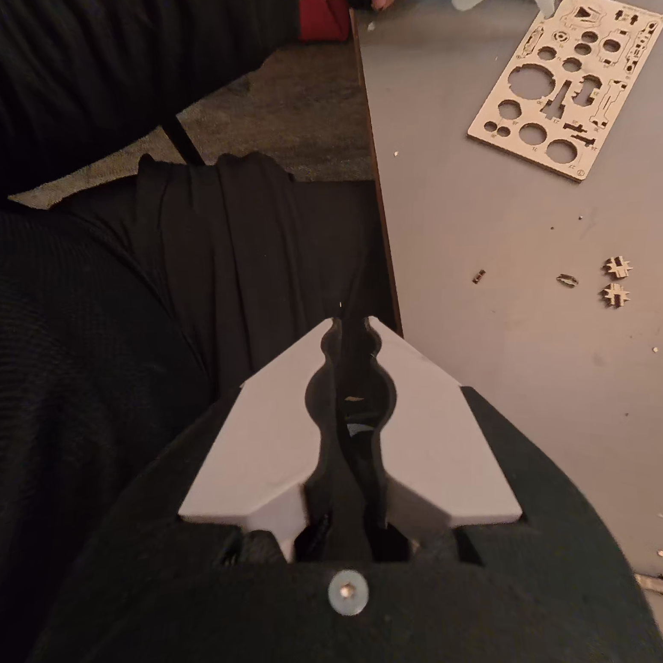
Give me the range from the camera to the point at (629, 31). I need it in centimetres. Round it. ~27 cm
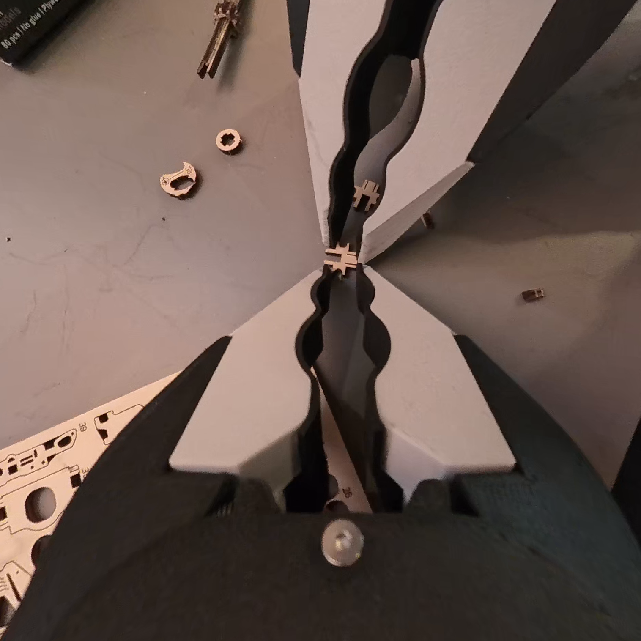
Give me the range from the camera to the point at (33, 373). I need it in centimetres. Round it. ~16 cm
